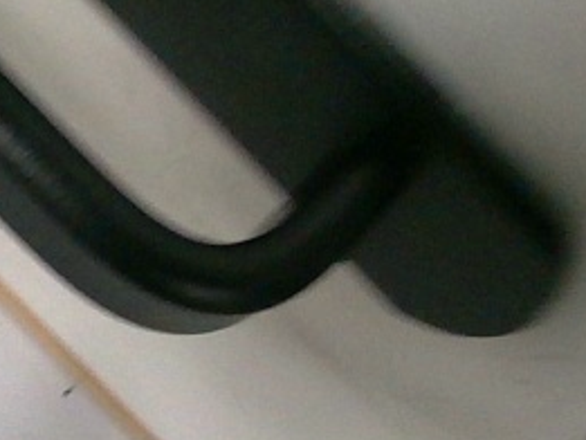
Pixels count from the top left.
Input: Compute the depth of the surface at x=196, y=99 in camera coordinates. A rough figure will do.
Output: roughly 106 mm
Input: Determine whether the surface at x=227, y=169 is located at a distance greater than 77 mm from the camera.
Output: yes
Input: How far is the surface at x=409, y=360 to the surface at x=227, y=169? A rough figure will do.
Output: roughly 37 mm
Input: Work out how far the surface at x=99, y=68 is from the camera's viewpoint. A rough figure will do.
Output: roughly 115 mm
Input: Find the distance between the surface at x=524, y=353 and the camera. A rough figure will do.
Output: roughly 110 mm
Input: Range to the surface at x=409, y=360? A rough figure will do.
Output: roughly 126 mm
